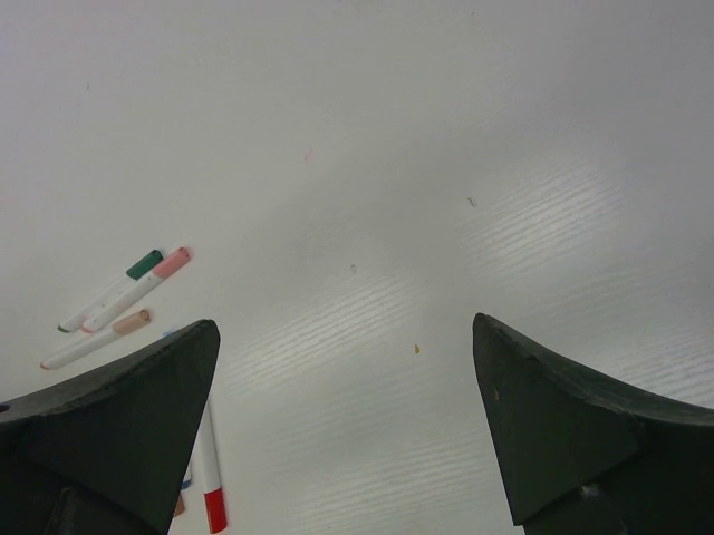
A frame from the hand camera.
Could you estimate how far point (414, 483) is from the camera? Answer in meters. Answer: 0.29 m
Give the 3D distance separating point (414, 483) and point (253, 254). Answer in meters. Answer: 0.20 m
If I'm looking through this camera, how far away is point (160, 37)? Answer in meters. Answer: 0.38 m
